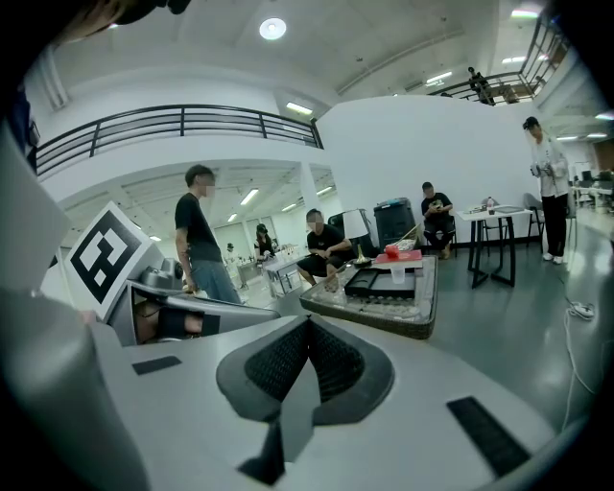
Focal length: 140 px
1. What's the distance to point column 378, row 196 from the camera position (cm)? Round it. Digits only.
271
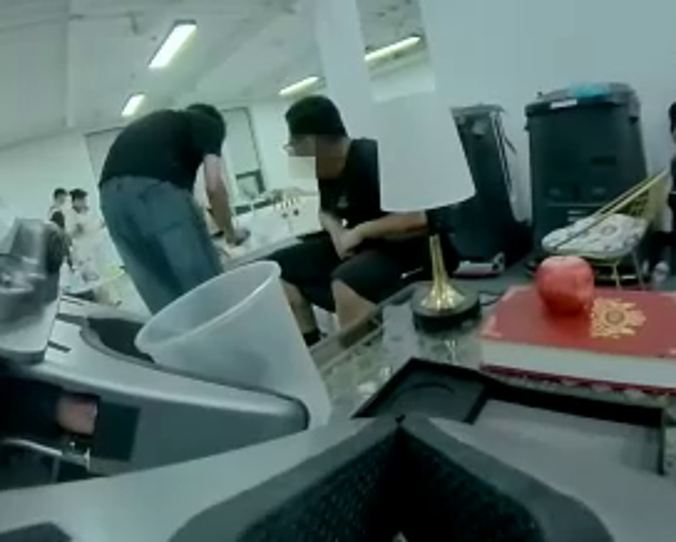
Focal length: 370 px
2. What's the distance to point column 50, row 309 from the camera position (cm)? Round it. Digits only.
14
